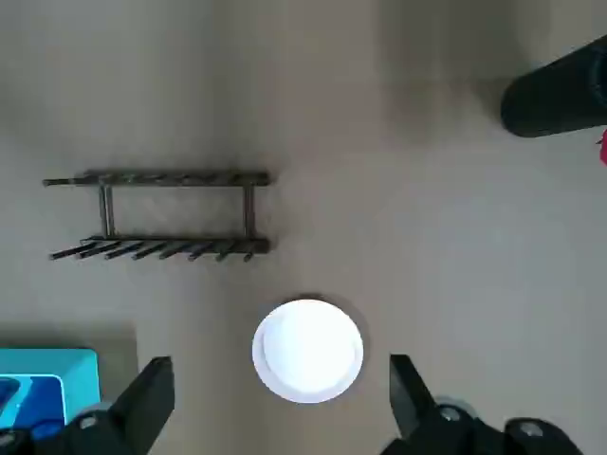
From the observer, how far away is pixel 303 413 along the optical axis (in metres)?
0.644

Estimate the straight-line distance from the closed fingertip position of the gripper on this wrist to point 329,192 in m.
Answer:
0.449

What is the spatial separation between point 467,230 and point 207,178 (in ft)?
1.390

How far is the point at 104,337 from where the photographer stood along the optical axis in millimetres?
634

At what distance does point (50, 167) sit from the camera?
59.5 centimetres

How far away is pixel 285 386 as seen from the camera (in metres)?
0.634

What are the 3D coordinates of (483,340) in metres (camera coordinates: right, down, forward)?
(0.301, 0.188, 0.615)

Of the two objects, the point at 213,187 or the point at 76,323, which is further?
the point at 76,323

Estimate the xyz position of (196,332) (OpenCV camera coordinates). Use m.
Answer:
(-0.185, 0.177, 0.628)

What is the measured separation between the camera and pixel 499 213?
0.584 m

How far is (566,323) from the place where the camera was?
0.606 metres

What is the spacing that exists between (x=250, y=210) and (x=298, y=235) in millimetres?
86

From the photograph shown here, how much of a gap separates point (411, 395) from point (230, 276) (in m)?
0.529

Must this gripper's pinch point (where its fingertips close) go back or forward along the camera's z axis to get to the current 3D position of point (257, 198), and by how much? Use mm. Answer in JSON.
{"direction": "forward", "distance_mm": 437}

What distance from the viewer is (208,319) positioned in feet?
2.049

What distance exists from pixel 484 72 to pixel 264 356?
1.891ft

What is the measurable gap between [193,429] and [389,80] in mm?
681

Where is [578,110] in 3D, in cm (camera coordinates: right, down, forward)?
(30.7, -13.4, 40.9)

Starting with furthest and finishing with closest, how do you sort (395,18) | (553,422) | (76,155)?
1. (553,422)
2. (76,155)
3. (395,18)

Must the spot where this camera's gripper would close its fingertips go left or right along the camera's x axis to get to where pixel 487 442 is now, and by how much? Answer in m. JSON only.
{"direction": "right", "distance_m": 0.054}

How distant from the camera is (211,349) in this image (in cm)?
63.2

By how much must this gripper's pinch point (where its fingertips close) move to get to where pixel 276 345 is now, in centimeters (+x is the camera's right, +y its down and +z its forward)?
(-4.0, 14.4, 47.1)

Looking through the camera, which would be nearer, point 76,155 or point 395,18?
point 395,18

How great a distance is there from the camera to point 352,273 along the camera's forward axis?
0.606 m

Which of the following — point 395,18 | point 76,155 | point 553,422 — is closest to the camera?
point 395,18

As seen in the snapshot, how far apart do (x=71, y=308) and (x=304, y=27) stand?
604 mm

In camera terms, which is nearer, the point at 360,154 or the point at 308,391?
the point at 360,154
